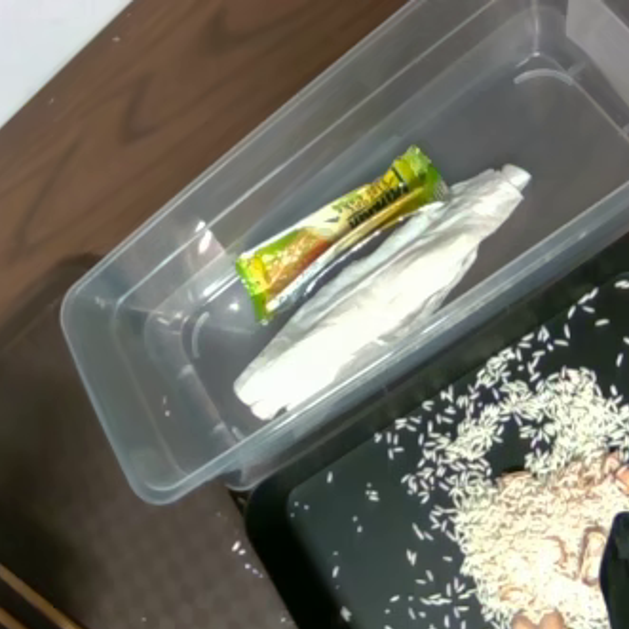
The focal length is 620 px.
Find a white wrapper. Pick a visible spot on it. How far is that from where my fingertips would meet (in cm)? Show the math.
Where the fingertips would meet: pixel (289, 565), depth ≈ 9.5 cm
White wrapper: pixel (382, 295), depth ≈ 34.9 cm
Ahead = object depth − fingertip depth = 34.9 − 9.5 = 25.4 cm
Right of the fingertips ≈ 5.2 cm
Down from the fingertips ≈ -6.0 cm
Straight-line distance = √(ahead² + right² + down²) = √(25.4² + 5.2² + (-6.0)²) = 26.6 cm
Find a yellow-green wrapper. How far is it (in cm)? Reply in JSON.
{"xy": [335, 228], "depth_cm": 36.5}
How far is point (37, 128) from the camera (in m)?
0.494
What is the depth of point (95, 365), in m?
0.340
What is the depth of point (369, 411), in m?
0.367
